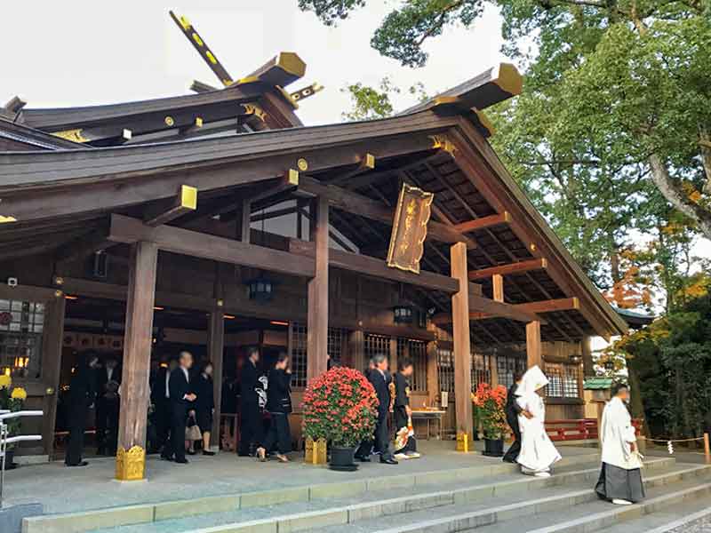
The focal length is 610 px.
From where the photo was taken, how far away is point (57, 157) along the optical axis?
5.45m

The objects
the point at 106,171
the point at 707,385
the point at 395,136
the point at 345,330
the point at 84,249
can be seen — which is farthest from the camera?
the point at 707,385

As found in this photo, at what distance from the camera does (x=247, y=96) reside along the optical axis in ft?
39.1

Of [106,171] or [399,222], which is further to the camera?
[399,222]

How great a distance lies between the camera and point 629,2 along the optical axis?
13.4m

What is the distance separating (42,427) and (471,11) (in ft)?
49.0

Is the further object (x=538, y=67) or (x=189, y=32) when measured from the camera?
(x=538, y=67)

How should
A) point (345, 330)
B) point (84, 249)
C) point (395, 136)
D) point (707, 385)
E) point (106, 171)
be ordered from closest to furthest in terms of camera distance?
point (106, 171)
point (84, 249)
point (395, 136)
point (345, 330)
point (707, 385)

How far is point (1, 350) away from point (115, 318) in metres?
3.71

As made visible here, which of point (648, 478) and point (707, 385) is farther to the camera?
point (707, 385)

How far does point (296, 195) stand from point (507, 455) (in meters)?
5.33

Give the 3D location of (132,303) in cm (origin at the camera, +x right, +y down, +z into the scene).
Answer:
(-246, 41, 668)

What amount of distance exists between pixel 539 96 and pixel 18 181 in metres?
14.1

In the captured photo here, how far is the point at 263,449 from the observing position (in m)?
8.79

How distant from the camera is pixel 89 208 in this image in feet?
19.3

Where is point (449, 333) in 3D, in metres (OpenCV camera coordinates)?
(2.27, 1.62, 14.64)

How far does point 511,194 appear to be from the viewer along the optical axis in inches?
446

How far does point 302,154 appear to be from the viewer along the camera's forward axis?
8.02 meters

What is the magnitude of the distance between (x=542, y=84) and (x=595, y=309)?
6.95 metres

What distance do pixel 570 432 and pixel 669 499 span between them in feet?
22.8

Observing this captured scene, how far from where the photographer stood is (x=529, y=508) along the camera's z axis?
7.22 meters

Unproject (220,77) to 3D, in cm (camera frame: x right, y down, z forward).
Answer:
(-297, -416, 1334)

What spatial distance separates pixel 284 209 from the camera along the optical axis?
36.1 ft
